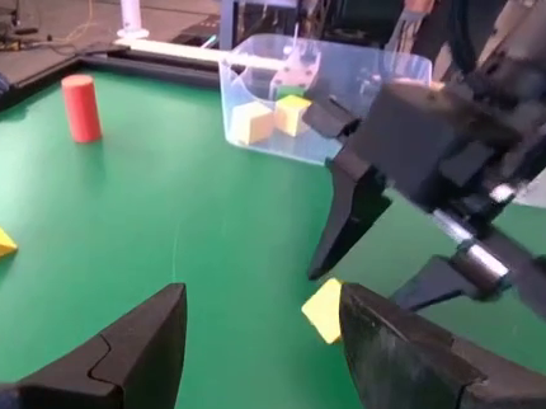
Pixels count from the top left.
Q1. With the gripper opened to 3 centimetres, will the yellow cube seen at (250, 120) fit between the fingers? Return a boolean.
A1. false

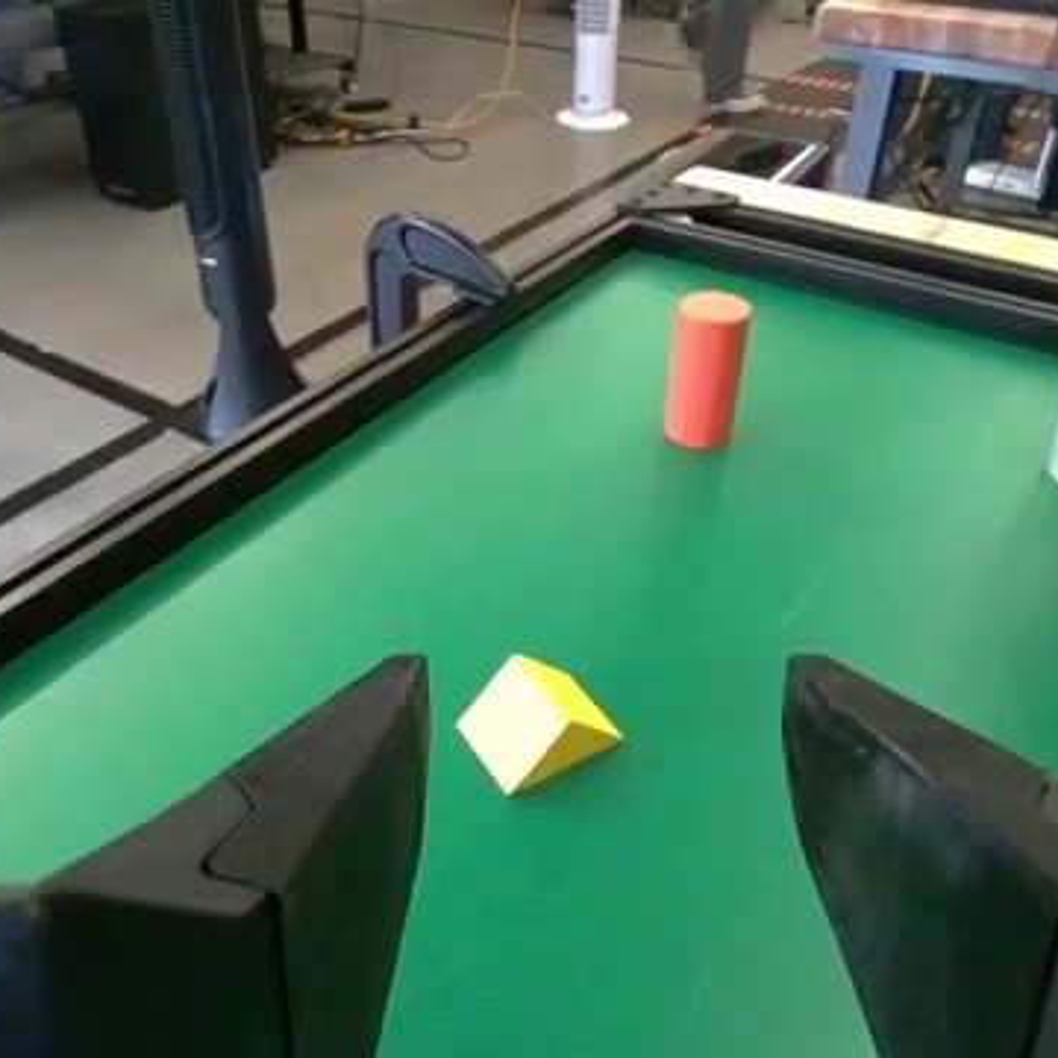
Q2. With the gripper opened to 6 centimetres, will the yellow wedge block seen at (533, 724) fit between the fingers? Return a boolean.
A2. true

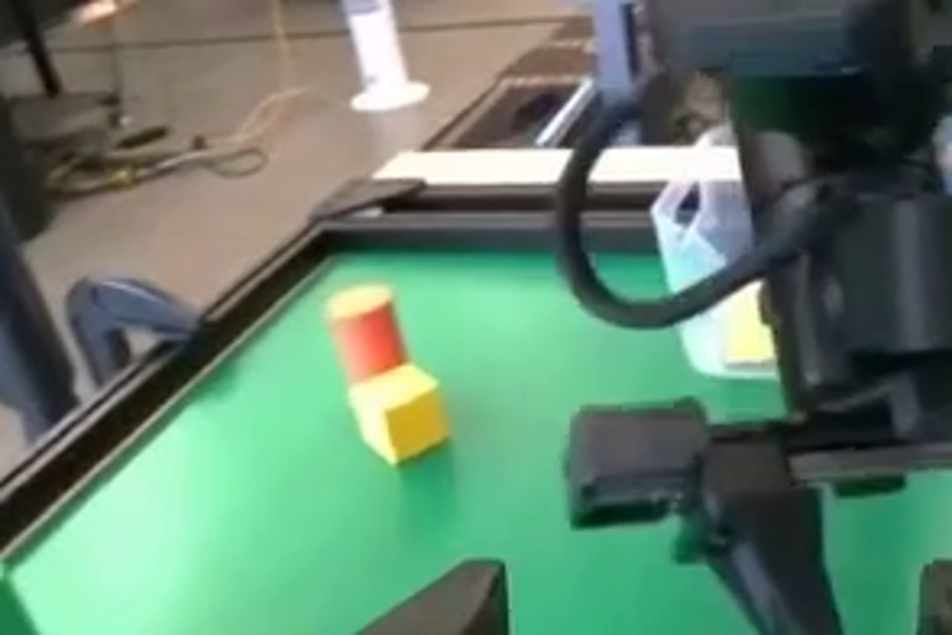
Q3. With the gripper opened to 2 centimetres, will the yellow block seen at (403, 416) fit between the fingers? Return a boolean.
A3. false

